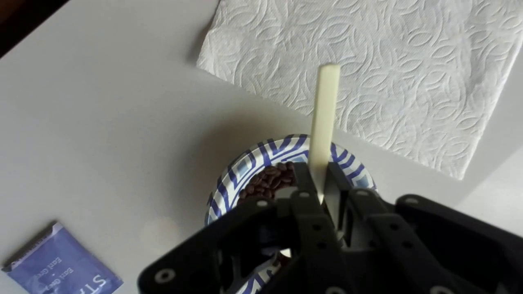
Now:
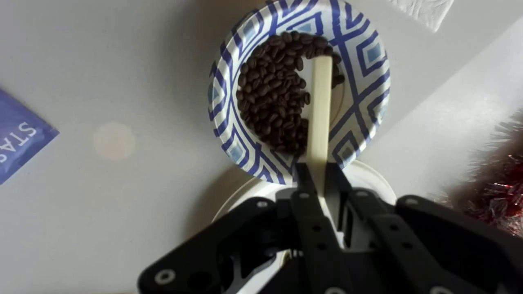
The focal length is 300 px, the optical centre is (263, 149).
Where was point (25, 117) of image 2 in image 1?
[99, 270]
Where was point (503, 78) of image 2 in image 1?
out of view
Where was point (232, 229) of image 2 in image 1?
on the gripper
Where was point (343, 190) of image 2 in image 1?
on the gripper
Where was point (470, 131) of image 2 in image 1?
hidden
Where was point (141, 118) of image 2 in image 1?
hidden
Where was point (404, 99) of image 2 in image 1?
hidden
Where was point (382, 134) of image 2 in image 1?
hidden
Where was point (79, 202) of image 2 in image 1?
out of view
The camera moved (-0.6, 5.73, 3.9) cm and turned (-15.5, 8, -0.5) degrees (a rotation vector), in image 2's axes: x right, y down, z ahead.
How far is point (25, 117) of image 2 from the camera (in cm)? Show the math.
Same point in image 1: (99, 270)
Lens distortion: small
Corrected for the turn = (99, 270) rotated by (15.5, -8, 0.5) degrees = (53, 188)
Shift in y = 188 - 117 = 71 px
Pixels from centre = 188 - 149 = 39 px
Depth = (focal length × move down - pixels from centre × move ahead) / shift = (300 × 5.73 - 39 × 3.9) / 71 = (1719 - 152.1) / 71 = 1566.9 / 71 = 22.1 cm
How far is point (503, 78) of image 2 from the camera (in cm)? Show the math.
Same point in image 1: out of view, so can't triangulate
Estimated depth ≈ 32.5 cm
